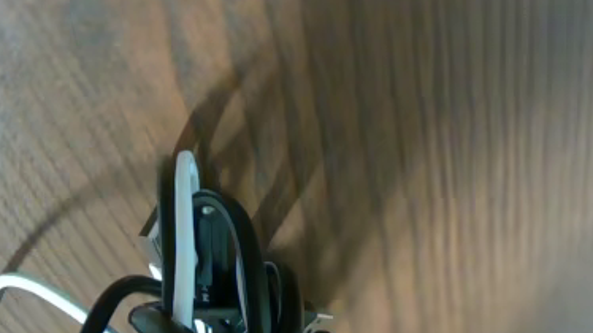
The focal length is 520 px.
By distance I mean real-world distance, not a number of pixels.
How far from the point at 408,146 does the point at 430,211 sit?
3.1 cm

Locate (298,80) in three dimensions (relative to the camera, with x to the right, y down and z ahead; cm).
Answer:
(0.0, -2.4, 14.2)

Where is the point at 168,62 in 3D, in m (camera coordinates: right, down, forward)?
(-0.032, -0.026, 0.127)

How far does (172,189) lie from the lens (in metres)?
0.139

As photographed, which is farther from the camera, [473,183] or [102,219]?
[473,183]

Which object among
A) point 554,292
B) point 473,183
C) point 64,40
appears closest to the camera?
point 64,40

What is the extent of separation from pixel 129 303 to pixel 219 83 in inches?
2.89

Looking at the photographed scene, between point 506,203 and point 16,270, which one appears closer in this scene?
point 16,270

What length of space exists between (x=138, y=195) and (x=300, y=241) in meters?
0.056

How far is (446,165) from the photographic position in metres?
0.177

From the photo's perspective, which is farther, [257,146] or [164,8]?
[257,146]

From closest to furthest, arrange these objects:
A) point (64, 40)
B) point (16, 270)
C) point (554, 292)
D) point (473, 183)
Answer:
point (64, 40)
point (16, 270)
point (473, 183)
point (554, 292)

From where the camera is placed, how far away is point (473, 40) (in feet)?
0.517

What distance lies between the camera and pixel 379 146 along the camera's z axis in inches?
6.44

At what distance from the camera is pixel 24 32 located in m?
0.112

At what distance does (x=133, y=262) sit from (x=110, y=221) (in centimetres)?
1.6

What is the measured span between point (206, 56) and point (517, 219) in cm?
14.1

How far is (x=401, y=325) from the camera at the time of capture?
0.688ft

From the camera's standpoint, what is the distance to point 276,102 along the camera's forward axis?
143 millimetres

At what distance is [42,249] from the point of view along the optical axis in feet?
0.450

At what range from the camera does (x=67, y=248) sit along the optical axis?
14.0 cm

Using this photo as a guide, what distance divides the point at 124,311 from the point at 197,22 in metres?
0.090

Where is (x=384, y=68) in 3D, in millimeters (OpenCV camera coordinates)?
(25, -28, 151)
